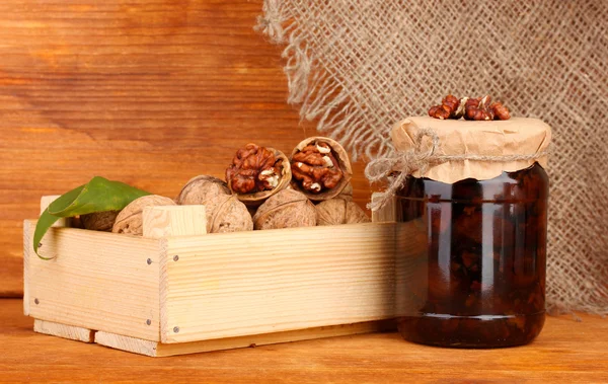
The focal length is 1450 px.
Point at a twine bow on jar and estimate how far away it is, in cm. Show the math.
Position in the image: (424, 164)
Edge pixels: (365, 174), (549, 148)
Size in pixels = sqrt((549 - 365)**2 + (174 - 148)**2) = 186 px
Physical size ~ 10.7 cm
Distance = focal length * physical size / size in pixels = 1450 * 10.7 / 186 = 83.4 cm
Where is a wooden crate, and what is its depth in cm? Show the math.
Position in the image: (209, 285)
Edge pixels: (26, 288), (394, 282)
Size in pixels = sqrt((394 - 26)**2 + (288 - 282)**2) = 368 px
Physical size ~ 20.9 cm
Distance = focal length * physical size / size in pixels = 1450 * 20.9 / 368 = 82.4 cm
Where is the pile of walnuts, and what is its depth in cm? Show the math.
Position in the image: (259, 192)
Edge pixels: (81, 220), (351, 175)
Size in pixels = sqrt((351 - 81)**2 + (220 - 175)**2) = 274 px
Physical size ~ 16.7 cm
Distance = focal length * physical size / size in pixels = 1450 * 16.7 / 274 = 88.4 cm
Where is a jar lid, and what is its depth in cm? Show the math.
Position in the image: (474, 145)
Edge pixels: (393, 143), (547, 147)
Size in pixels = sqrt((547 - 393)**2 + (147 - 143)**2) = 154 px
Physical size ~ 8.6 cm
Distance = focal length * physical size / size in pixels = 1450 * 8.6 / 154 = 81.0 cm
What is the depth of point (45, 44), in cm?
101.9
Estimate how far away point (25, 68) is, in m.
1.018
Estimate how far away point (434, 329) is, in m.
0.825
